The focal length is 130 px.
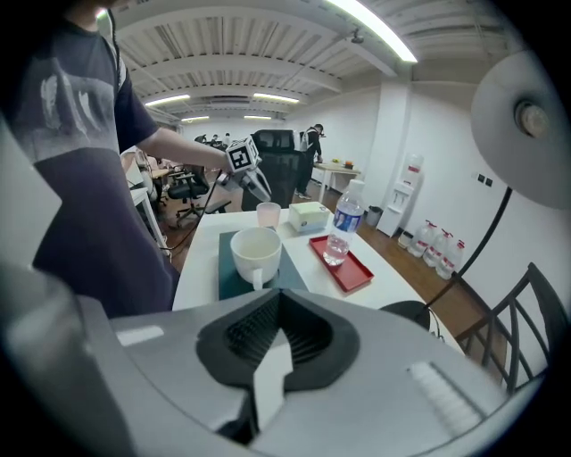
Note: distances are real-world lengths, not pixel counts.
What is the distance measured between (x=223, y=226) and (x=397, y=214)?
2.290 m

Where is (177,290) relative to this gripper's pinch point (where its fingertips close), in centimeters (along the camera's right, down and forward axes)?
(-24.5, 10.4, 14.5)

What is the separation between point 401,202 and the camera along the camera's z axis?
1594mm

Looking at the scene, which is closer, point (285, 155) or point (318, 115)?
point (285, 155)

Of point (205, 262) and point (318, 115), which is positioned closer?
point (205, 262)

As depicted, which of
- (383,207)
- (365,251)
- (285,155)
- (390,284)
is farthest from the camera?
(383,207)

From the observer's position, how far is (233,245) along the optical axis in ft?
0.659

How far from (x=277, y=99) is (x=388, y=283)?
558.7 centimetres

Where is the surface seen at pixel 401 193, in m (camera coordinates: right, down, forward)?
(1.712, -0.456, 1.568)

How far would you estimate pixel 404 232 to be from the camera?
1.654 meters

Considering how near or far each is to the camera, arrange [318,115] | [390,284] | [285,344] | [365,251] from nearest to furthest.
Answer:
[285,344], [390,284], [365,251], [318,115]

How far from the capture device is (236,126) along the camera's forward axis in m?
4.515

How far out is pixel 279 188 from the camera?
1011 mm

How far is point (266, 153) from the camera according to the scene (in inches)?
36.95

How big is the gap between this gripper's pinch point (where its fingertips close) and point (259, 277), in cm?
7.0

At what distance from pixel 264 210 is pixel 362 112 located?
331.0cm

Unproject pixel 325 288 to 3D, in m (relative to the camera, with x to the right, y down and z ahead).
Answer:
(0.101, 0.156, 0.300)

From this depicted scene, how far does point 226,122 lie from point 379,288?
20.811 feet

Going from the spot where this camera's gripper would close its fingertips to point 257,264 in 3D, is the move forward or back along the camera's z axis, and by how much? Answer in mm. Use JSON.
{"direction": "forward", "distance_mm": 74}

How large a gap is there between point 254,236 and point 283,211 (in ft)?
1.302

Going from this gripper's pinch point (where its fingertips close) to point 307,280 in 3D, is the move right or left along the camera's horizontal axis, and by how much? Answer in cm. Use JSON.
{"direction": "right", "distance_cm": 6.7}

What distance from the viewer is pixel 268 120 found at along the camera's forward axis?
468.8 centimetres

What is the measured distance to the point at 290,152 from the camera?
36.16 inches

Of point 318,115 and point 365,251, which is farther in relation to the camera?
point 318,115

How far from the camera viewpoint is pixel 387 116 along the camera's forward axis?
1531mm

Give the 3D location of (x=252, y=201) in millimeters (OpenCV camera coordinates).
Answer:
(-248, -190, 1071)

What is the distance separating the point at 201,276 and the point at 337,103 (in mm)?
4184
